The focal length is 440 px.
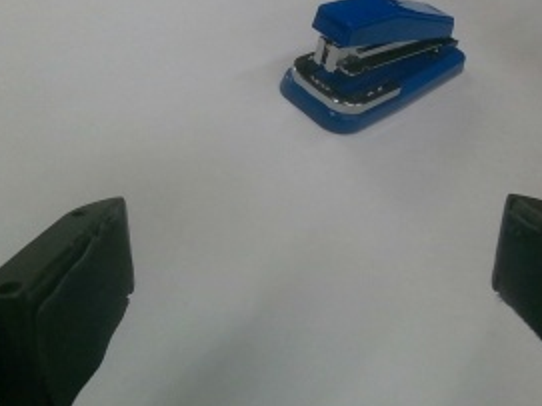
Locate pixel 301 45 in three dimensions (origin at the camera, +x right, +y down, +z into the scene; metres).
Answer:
(0.020, -0.108, 0.293)

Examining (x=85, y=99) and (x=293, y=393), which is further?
(x=85, y=99)

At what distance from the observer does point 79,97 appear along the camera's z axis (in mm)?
229

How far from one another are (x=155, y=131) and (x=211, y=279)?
0.296ft

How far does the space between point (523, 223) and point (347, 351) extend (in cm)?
9.3

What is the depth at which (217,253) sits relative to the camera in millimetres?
179

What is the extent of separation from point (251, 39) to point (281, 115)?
0.08 m

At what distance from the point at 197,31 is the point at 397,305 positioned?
216 mm

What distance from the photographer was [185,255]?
176 millimetres

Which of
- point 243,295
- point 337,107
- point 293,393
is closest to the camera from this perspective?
point 293,393

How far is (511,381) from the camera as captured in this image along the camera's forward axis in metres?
0.16

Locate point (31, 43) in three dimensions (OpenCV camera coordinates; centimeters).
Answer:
(-14.3, -9.5, 25.3)

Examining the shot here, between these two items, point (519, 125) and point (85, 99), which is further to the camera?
point (519, 125)

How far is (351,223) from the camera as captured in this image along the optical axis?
0.20 m

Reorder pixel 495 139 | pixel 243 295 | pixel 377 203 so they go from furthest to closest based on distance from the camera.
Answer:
pixel 495 139, pixel 377 203, pixel 243 295

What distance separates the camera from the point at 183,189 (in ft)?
0.65

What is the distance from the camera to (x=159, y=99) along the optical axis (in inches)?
9.32

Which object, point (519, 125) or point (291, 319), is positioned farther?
point (519, 125)

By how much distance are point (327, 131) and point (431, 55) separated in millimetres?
101

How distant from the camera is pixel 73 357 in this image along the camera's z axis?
71 mm

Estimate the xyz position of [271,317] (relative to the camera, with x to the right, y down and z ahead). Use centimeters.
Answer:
(0.0, 4.3, 16.4)

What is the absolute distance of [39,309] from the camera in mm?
63

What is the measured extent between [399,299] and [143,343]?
0.10m
